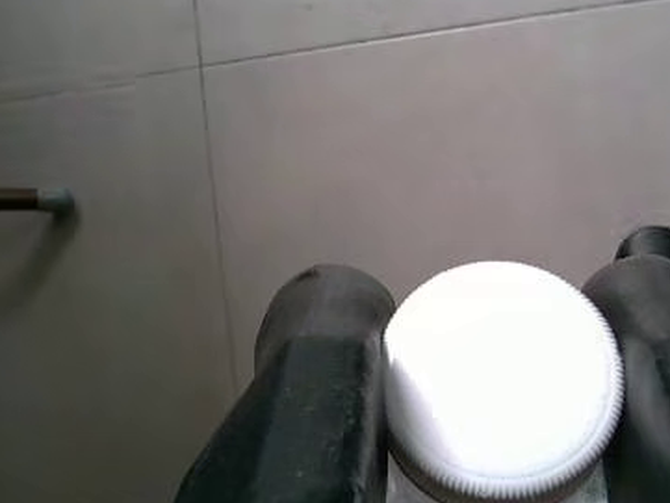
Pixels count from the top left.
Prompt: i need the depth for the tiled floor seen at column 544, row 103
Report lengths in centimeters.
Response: Depth: 62.4 centimeters.

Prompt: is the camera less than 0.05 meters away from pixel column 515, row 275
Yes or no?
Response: No.

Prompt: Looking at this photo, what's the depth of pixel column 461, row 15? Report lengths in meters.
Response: 0.645 meters from the camera.

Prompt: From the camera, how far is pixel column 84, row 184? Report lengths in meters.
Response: 0.801 meters from the camera.

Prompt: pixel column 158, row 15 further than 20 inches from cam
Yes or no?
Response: Yes.

